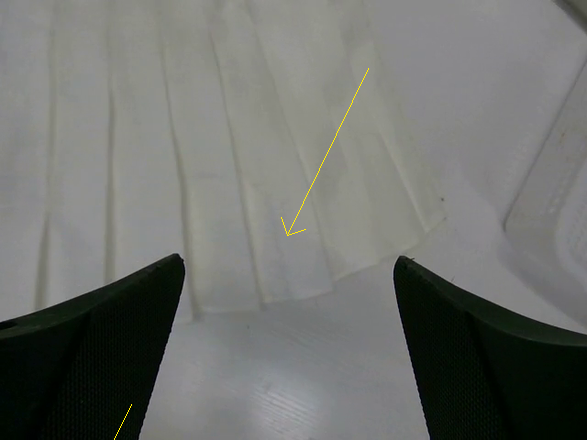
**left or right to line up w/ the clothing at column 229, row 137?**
left

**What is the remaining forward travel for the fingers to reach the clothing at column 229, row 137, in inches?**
7.3 inches

